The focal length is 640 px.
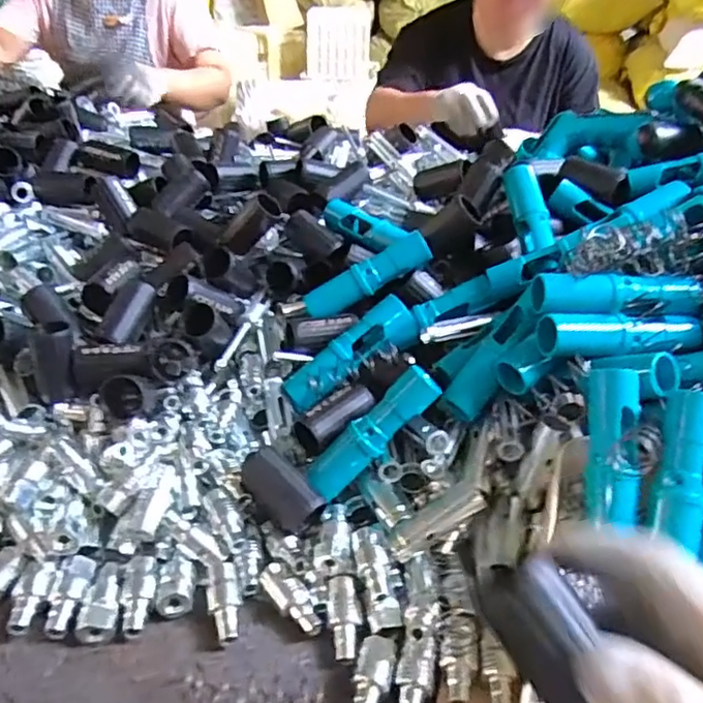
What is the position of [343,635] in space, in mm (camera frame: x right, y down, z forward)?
(-5, 176, 394)

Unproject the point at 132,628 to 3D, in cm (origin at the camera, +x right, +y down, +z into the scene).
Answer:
(-13.5, 17.1, 39.2)

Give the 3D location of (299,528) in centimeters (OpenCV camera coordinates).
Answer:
(-3.6, 12.4, 44.3)

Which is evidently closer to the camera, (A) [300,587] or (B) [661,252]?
(A) [300,587]

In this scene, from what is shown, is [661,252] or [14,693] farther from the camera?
[661,252]

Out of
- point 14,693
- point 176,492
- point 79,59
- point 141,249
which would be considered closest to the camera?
point 14,693

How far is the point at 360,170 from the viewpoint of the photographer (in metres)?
0.674

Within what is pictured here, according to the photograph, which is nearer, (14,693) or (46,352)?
(14,693)

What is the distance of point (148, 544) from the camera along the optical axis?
45.0 centimetres

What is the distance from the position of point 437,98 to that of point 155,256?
0.743 metres

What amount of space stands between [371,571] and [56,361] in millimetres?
302

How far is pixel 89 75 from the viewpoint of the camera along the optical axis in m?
1.573

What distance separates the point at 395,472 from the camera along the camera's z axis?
469mm

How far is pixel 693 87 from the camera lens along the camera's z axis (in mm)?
649

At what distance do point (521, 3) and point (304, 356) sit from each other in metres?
1.103

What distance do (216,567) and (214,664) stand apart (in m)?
0.063

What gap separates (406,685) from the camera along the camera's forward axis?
36.7cm

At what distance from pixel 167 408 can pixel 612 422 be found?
0.330 metres

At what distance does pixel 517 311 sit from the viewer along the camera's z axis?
1.623 feet

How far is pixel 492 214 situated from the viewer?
62.1 centimetres

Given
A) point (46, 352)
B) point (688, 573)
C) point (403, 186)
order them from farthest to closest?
point (403, 186)
point (46, 352)
point (688, 573)

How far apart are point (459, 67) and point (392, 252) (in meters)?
1.039

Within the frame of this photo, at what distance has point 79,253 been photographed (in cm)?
67.1
